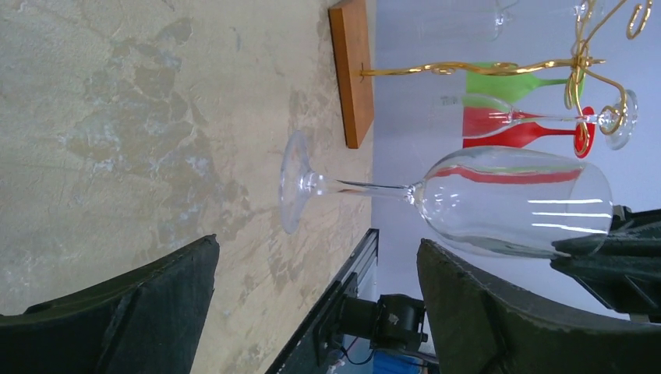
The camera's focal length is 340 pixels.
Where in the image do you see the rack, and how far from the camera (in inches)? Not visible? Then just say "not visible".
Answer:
column 356, row 74, 20.2 in
